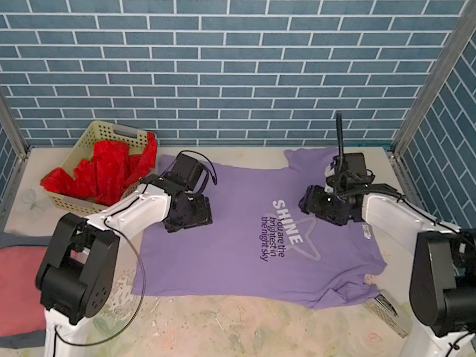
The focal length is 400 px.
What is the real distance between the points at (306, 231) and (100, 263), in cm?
65.8
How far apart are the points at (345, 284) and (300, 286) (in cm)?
10.6
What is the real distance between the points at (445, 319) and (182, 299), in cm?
55.3
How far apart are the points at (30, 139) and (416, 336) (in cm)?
115.2
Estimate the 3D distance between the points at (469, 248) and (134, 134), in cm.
89.1
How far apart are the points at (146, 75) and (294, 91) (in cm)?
42.0
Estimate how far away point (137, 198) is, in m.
0.670
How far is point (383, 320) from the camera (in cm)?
89.0
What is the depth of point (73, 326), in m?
0.569
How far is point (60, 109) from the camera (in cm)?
117.4
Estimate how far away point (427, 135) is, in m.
1.145
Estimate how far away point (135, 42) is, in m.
1.005
